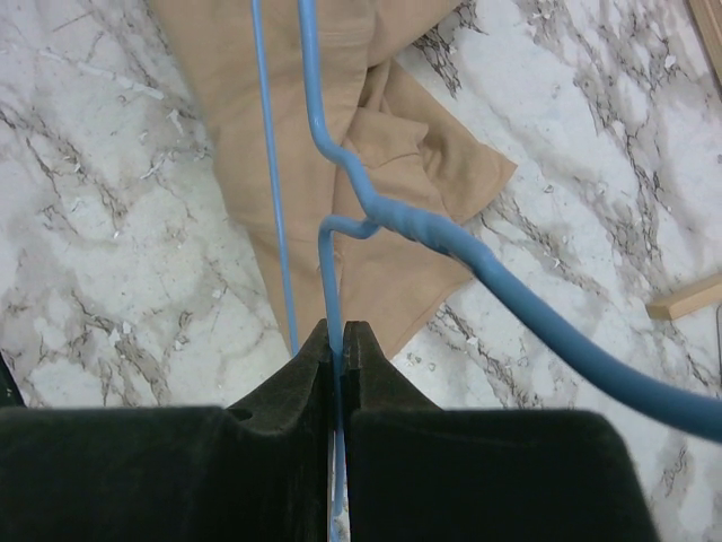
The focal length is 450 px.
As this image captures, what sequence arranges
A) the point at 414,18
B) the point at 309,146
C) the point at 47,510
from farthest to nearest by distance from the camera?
1. the point at 414,18
2. the point at 309,146
3. the point at 47,510

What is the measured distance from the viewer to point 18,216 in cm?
31.0

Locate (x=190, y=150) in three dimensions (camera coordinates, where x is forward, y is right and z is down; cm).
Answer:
(32.2, -12.6, -8.9)

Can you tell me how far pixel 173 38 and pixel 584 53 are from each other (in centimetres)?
31.1

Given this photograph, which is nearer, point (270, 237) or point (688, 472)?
point (270, 237)

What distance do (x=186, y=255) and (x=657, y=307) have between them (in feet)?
1.180

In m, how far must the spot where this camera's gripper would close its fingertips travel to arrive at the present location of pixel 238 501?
0.112

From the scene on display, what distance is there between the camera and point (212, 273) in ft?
1.056

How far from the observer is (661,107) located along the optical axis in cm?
35.9

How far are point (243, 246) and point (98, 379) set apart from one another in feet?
0.455

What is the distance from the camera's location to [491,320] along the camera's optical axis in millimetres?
342

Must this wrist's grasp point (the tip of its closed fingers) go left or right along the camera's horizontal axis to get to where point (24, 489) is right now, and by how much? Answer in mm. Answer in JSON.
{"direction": "left", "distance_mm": 17}

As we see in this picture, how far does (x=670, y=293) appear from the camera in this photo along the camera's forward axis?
14.05 inches

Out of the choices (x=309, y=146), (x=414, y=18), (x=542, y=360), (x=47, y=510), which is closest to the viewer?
(x=47, y=510)

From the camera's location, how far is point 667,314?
13.16 inches

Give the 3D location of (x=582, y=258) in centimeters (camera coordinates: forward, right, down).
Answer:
(35.0, 17.4, -1.2)

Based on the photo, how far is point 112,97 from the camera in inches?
12.49

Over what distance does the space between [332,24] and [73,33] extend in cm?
20.2

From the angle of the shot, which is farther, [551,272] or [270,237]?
[551,272]

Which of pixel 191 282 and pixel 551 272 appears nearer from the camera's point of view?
pixel 191 282

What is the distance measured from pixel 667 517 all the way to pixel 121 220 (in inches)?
18.90

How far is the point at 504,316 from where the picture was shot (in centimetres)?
34.3

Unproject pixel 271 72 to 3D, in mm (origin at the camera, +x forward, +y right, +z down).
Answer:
(272, -57, -123)

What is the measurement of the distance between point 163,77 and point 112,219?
11.0 cm

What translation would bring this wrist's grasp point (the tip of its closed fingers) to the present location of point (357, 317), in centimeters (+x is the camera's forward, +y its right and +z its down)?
(17.9, 0.2, 1.5)

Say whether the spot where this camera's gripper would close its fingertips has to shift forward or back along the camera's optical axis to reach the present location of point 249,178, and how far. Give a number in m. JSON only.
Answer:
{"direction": "forward", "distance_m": 0.126}

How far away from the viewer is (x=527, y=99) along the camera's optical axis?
1.143ft
